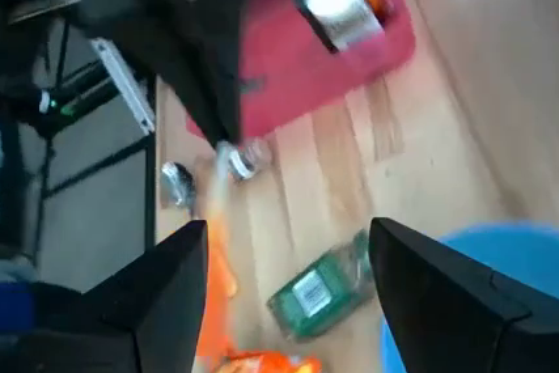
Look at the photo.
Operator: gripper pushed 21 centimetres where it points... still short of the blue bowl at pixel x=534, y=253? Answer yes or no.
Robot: No
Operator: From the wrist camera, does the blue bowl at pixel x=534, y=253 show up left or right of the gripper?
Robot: From what I can see, right.
